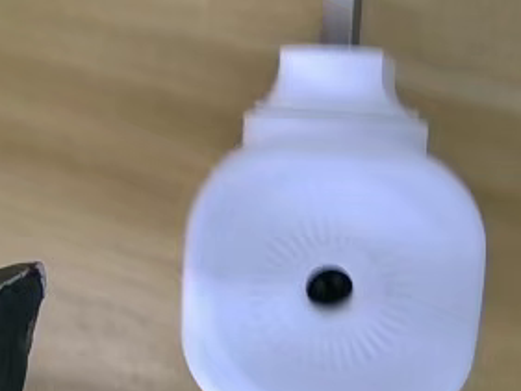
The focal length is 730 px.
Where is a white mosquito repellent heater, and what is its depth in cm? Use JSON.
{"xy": [334, 245], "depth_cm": 11.1}
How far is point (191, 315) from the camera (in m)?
0.115
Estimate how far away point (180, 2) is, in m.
0.164
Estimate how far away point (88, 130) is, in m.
0.167
